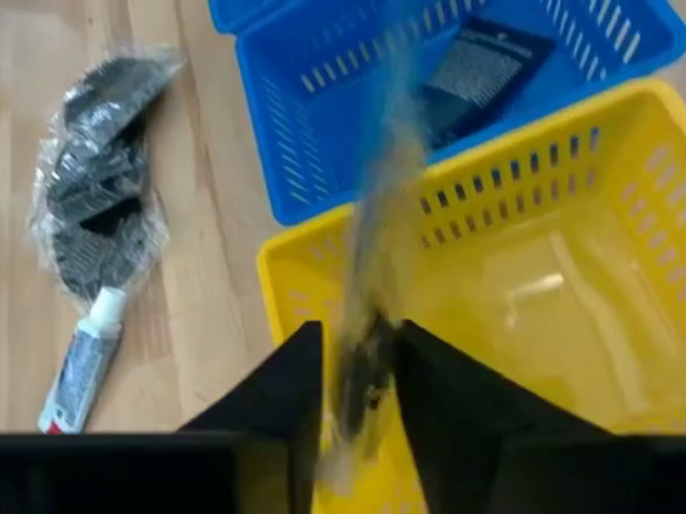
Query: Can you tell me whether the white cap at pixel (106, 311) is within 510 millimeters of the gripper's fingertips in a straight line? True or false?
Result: true
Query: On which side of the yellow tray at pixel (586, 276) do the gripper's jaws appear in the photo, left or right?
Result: left
